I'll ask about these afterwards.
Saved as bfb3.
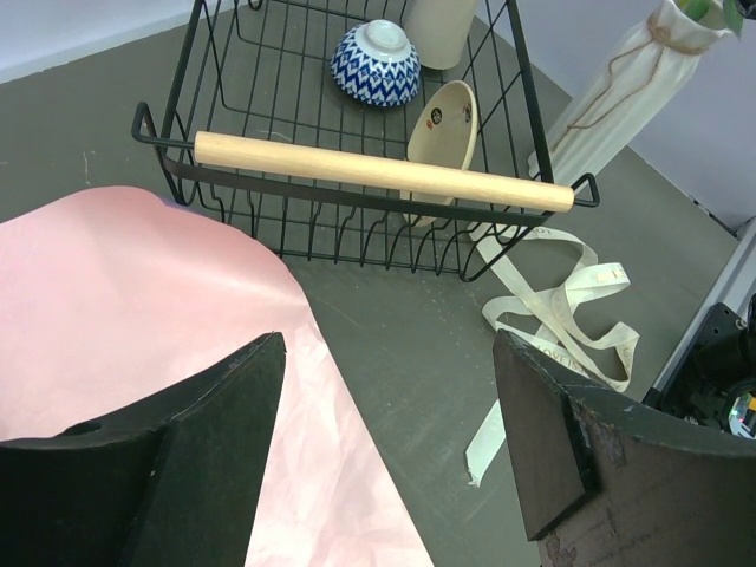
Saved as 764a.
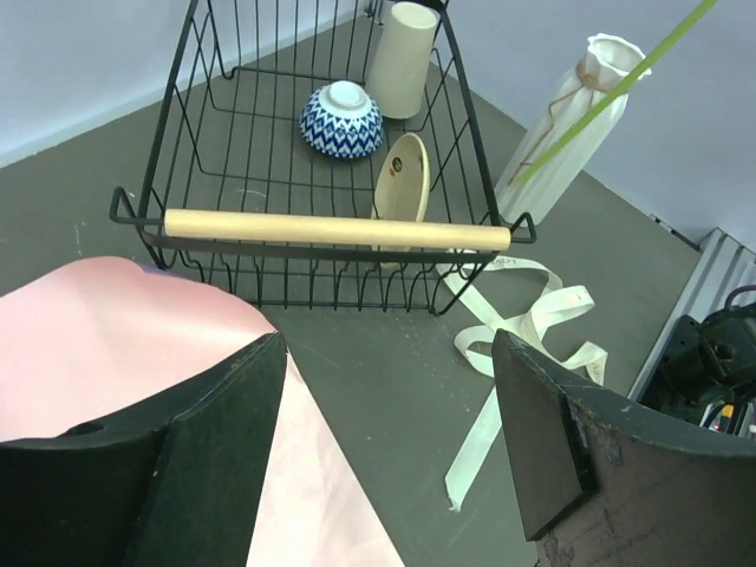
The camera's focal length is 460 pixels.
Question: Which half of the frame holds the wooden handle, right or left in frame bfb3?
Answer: Left

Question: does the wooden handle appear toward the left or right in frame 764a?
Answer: Left

